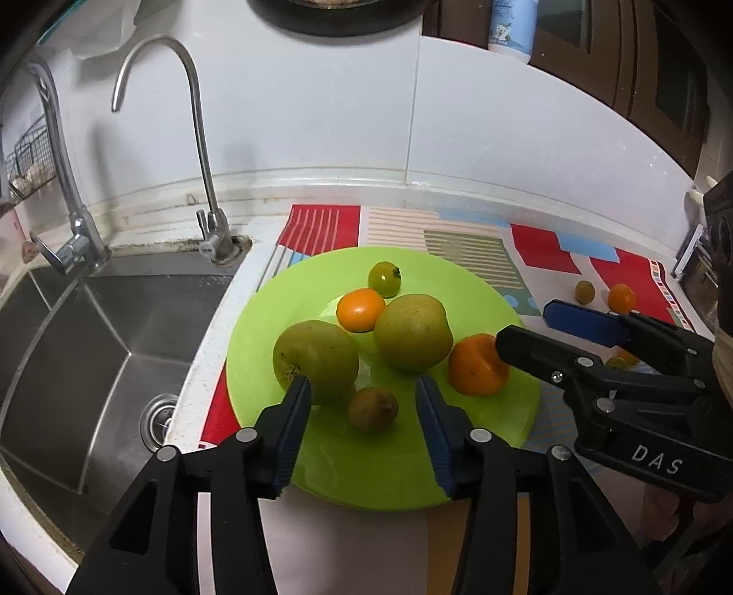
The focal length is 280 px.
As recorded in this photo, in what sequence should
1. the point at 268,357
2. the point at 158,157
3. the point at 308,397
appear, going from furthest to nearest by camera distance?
1. the point at 158,157
2. the point at 268,357
3. the point at 308,397

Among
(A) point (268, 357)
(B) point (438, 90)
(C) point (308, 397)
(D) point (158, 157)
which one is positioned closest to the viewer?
(C) point (308, 397)

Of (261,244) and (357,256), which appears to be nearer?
(357,256)

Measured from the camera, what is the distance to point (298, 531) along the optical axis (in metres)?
0.11

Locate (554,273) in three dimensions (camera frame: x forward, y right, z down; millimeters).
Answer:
(297, 242, -47)

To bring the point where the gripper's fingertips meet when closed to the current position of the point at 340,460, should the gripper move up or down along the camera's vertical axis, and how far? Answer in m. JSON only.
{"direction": "down", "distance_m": 0.046}

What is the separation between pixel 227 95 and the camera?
24.5cm

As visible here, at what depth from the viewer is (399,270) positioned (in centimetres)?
23.3

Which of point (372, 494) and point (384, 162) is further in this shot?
point (384, 162)

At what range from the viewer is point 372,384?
18.1cm

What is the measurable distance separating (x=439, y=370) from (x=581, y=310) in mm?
105

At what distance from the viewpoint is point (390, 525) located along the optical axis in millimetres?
119

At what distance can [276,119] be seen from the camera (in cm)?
27.8

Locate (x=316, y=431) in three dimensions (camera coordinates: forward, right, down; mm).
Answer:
(150, -27, 69)

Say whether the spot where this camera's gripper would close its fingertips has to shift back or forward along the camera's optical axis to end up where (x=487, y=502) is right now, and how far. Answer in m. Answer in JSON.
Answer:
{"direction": "back", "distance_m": 0.082}

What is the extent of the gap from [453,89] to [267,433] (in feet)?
1.22

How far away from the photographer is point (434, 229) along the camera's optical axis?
330 mm

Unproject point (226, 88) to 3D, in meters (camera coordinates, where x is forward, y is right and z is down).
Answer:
(0.238, -0.172, -0.279)

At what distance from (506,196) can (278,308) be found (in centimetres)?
34.0

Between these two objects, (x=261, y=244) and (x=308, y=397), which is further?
(x=261, y=244)

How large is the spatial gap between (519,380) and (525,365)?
7.1 centimetres

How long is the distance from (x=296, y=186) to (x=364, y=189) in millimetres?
89

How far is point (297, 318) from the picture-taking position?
21.2 cm

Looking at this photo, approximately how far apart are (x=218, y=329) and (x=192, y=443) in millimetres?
101

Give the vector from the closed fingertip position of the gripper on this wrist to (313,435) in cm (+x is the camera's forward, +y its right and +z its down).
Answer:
(1.7, -2.8, 3.6)

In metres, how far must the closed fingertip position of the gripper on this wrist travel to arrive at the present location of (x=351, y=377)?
0.03

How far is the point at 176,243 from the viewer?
1.064ft
